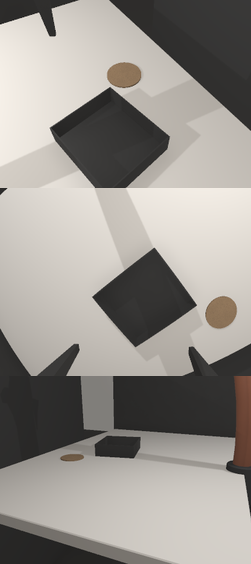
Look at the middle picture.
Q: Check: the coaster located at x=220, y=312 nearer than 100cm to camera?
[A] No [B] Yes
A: B
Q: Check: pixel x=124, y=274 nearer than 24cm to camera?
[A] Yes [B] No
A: B
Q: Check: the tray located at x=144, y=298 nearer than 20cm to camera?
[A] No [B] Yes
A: A
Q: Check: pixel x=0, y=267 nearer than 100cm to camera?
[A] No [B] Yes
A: B
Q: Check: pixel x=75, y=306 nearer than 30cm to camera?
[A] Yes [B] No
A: B
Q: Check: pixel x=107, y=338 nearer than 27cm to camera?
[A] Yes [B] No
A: B
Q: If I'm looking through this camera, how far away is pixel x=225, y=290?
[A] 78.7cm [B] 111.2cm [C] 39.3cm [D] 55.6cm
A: C
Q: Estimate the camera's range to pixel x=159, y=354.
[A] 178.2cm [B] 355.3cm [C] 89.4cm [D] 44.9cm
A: D
